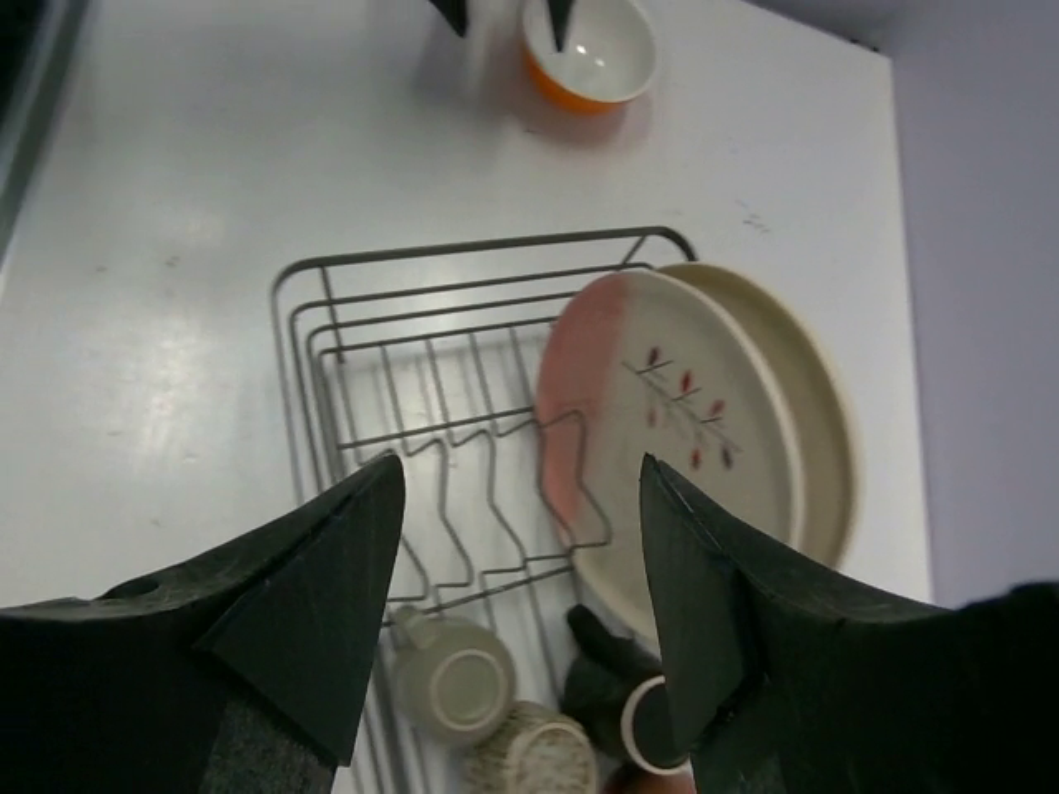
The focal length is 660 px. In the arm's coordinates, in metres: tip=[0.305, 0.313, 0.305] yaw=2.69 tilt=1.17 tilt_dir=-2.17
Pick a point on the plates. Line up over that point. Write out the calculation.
Plates: at (662, 397)
Going straight down, the gripper lands at: (386, 536)
Offset right in the picture ~ 0.126 m
Offset up in the picture ~ 0.069 m
Picture right, in the arm's axes = (cos(yaw), sin(yaw)) = (cos(2.69), sin(2.69)) = (-0.900, 0.436)
Picture up, in the arm's axes = (-sin(yaw), cos(yaw)) = (-0.436, -0.900)
Move = offset right * picture right + offset up * picture up = 0.126 * (-0.900, 0.436) + 0.069 * (-0.436, -0.900) = (-0.143, -0.007) m
Goal = tip + move = (0.305, 0.313) + (-0.143, -0.007) = (0.162, 0.306) m
Length of the move = sqrt((-0.143)**2 + (-0.007)**2) = 0.143 m
Already lined up (within 0.02 m)? 0.143 >= 0.02, so no
